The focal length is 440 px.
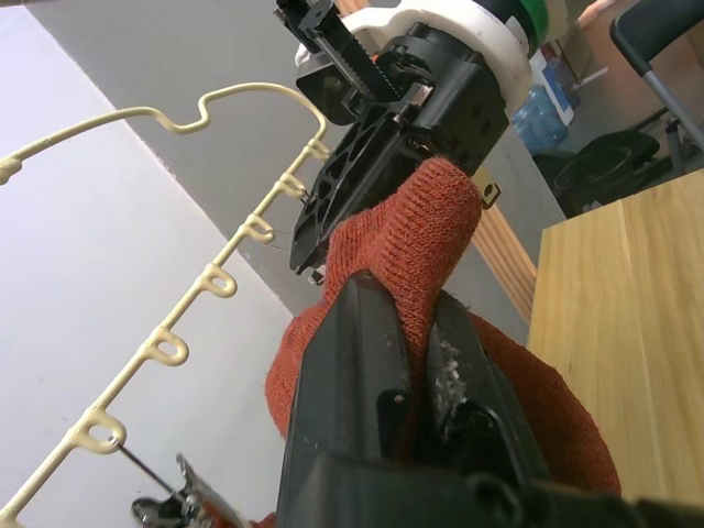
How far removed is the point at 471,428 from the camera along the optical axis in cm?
6.1

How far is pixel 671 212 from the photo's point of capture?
1.493ft

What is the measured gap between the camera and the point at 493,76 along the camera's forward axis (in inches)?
5.92

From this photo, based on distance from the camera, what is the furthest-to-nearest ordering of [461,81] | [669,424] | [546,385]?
[669,424] > [461,81] > [546,385]

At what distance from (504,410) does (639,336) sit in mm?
392

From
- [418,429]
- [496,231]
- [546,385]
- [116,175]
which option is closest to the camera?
[418,429]

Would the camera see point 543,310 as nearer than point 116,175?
Yes

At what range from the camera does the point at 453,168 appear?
84 millimetres

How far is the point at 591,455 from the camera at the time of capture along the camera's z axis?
89mm

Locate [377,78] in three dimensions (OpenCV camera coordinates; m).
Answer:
(0.008, -0.064, 0.148)

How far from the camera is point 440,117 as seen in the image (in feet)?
0.467

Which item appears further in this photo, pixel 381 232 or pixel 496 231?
pixel 496 231

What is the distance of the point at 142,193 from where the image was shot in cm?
88.6

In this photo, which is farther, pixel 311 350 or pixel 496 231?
pixel 496 231

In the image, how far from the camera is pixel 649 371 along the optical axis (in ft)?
1.129

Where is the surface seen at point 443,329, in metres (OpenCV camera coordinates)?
(0.015, 0.011, 0.074)

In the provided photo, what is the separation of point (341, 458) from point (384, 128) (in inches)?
4.51

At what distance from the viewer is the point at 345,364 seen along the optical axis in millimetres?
65

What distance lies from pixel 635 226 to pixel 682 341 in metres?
0.195

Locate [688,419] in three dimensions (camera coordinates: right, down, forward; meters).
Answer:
(0.229, 0.106, 0.293)

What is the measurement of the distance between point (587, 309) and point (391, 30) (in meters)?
0.398

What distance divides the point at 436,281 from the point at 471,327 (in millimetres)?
10

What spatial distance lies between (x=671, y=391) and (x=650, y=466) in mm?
61
